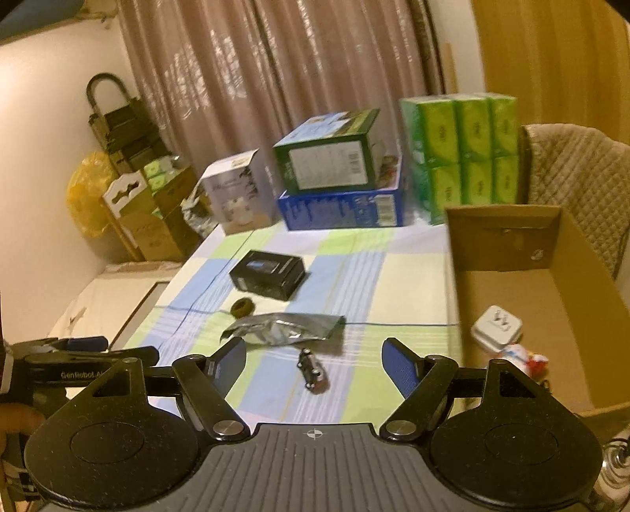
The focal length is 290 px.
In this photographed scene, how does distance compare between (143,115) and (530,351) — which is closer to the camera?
(530,351)

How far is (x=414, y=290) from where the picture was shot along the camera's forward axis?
0.474m

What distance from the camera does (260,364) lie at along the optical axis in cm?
43.2

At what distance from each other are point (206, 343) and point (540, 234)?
60.1cm

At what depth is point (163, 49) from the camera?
1.286 metres

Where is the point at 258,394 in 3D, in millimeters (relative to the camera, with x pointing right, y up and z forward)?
(-77, -171, 390)

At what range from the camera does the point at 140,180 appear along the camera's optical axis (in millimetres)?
1467

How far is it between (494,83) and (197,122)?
1707 millimetres

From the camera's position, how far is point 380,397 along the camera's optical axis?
0.345 meters

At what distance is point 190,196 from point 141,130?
967 mm

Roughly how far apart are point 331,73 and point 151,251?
1.298 meters

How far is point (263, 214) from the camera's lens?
73.4 cm

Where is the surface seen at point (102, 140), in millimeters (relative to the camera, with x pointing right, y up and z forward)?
(-1327, 837, 1373)

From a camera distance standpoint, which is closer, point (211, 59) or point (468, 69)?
point (468, 69)

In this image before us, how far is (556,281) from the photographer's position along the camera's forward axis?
37.4 centimetres

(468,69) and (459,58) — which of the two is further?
(459,58)

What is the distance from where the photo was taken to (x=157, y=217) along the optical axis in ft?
3.949
